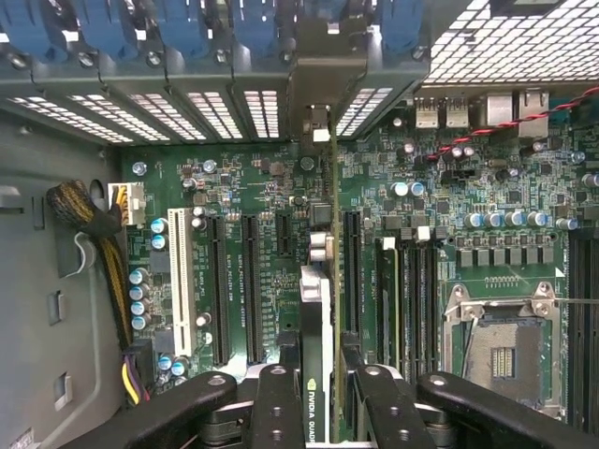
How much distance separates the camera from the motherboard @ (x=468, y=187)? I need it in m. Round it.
0.23m

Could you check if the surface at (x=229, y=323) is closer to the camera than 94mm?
no

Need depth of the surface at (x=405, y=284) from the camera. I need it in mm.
227mm

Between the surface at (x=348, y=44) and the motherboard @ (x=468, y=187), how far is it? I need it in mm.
151mm

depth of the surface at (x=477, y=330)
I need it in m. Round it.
0.23m

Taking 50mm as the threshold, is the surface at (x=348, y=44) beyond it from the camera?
yes

